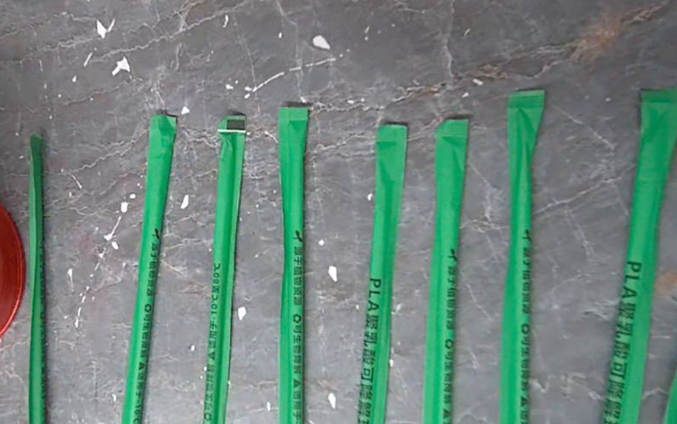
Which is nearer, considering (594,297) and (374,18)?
(594,297)

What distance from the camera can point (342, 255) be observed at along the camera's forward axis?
0.914ft

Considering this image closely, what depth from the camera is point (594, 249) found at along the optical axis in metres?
0.26

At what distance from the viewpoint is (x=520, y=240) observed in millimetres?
264

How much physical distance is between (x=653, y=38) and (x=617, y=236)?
0.253 feet

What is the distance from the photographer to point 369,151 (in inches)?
10.98

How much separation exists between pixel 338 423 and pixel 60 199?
0.19m

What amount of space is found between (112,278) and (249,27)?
0.14 meters

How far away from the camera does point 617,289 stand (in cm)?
25.9

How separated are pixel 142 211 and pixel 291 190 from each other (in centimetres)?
8.4

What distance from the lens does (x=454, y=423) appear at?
10.51 inches

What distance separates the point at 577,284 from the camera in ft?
0.86

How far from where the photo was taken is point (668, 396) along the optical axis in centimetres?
25.4

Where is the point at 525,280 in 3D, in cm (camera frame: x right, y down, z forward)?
(7.8, 2.8, 26.3)

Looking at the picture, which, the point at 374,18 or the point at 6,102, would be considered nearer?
the point at 374,18

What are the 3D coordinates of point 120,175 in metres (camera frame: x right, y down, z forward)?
(-0.120, -0.018, 0.301)

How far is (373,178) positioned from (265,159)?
54mm

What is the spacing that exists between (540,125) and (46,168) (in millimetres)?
257

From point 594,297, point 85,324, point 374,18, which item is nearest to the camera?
point 594,297

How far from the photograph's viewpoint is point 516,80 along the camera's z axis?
0.883 ft

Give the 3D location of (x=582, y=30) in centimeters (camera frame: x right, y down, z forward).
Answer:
(10.1, -7.2, 26.5)

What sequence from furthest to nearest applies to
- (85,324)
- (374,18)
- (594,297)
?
(85,324)
(374,18)
(594,297)

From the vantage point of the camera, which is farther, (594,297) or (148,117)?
(148,117)
